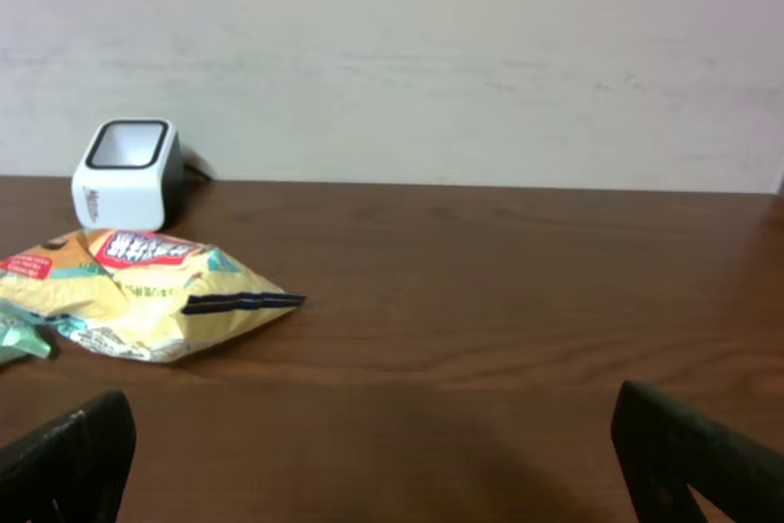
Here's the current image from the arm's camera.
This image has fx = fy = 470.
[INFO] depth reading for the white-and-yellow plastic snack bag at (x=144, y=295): 32.7 cm
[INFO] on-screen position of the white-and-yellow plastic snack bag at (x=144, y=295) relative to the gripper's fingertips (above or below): Above
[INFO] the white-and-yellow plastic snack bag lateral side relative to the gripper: Left
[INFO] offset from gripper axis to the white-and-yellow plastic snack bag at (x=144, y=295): Left by 15.5 cm / down by 8.7 cm
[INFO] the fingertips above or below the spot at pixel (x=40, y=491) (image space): Above
